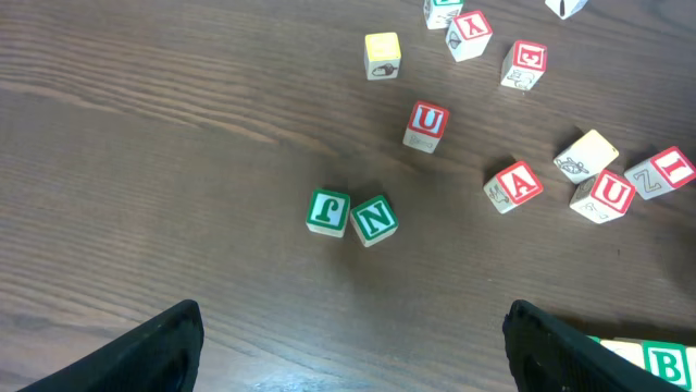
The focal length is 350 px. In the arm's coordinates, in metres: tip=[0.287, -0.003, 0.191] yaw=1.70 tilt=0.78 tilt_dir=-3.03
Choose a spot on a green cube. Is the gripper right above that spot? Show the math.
Green cube: at (330, 205)
Going straight down, the gripper lands at: (342, 318)
Gap right in the picture ≈ -0.012 m
Gap up in the picture ≈ 0.085 m
Picture right, in the arm's axes = (cos(yaw), sin(yaw)) = (cos(1.70), sin(1.70)) = (-0.129, 0.992)
Picture up, in the arm's axes = (-sin(yaw), cos(yaw)) = (-0.992, -0.129)
Move = gap right · picture right + gap up · picture up = -0.012 · (-0.129, 0.992) + 0.085 · (-0.992, -0.129) = (-0.083, -0.023) m
Target = tip + move = (0.287, -0.003) + (-0.083, -0.023) = (0.204, -0.026) m
Length of the move = √((-0.083)² + (-0.023)²) = 0.086 m
Lined up (within 0.02 m)? 0.086 ≥ 0.02, so no
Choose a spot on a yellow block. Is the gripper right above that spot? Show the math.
Yellow block: at (381, 43)
Going straight down, the gripper lands at: (342, 318)
Gap right in the picture ≈ 0.030 m
Gap up in the picture ≈ 0.242 m
Picture right, in the arm's axes = (cos(yaw), sin(yaw)) = (cos(1.70), sin(1.70)) = (-0.129, 0.992)
Picture up, in the arm's axes = (-sin(yaw), cos(yaw)) = (-0.992, -0.129)
Move = gap right · picture right + gap up · picture up = 0.030 · (-0.129, 0.992) + 0.242 · (-0.992, -0.129) = (-0.244, -0.001) m
Target = tip + move = (0.287, -0.003) + (-0.244, -0.001) = (0.043, -0.004) m
Length of the move = √((-0.244)² + (-0.001)²) = 0.244 m
Lined up (within 0.02 m)? 0.244 ≥ 0.02, so no
